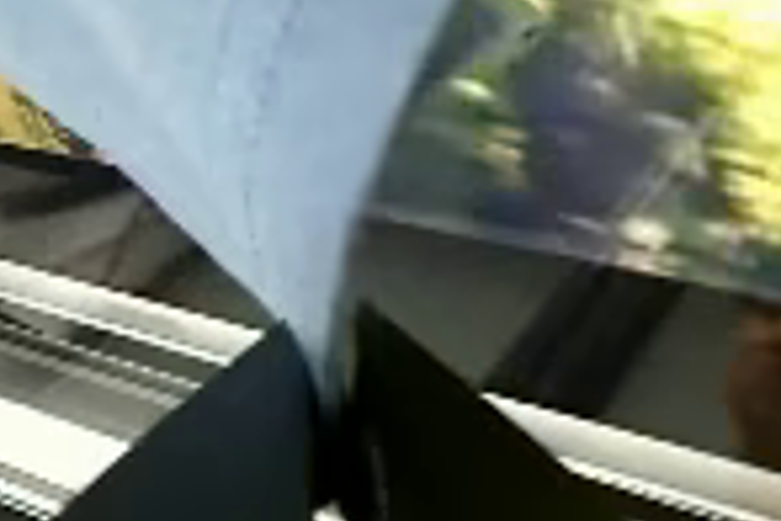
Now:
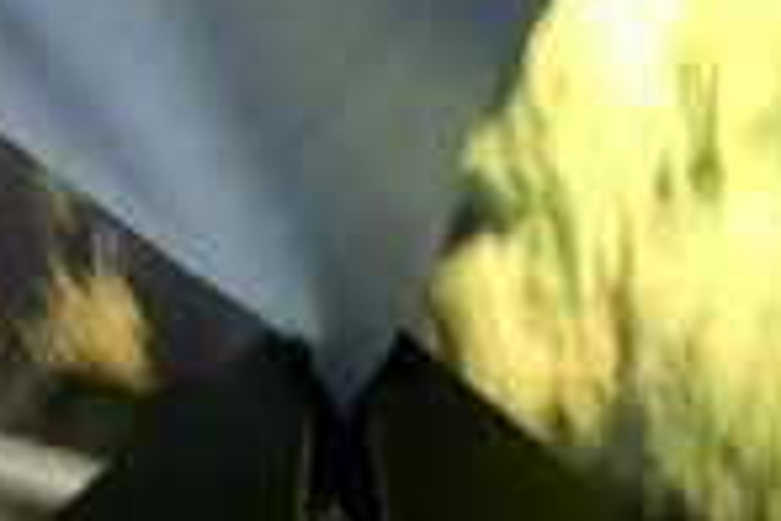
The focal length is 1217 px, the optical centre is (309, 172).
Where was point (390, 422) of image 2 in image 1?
on the gripper
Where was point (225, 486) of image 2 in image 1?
on the gripper
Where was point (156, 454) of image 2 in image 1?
on the gripper
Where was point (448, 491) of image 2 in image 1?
on the gripper
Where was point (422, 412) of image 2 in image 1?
on the gripper
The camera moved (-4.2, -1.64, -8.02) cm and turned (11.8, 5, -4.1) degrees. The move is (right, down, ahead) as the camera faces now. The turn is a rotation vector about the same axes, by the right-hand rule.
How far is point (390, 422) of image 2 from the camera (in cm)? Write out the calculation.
Match in image 1: it moves with the camera, so can't triangulate
Depth: about 12.7 cm
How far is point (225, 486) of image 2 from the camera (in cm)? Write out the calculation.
Match in image 1: it moves with the camera, so can't triangulate
Depth: about 10.8 cm
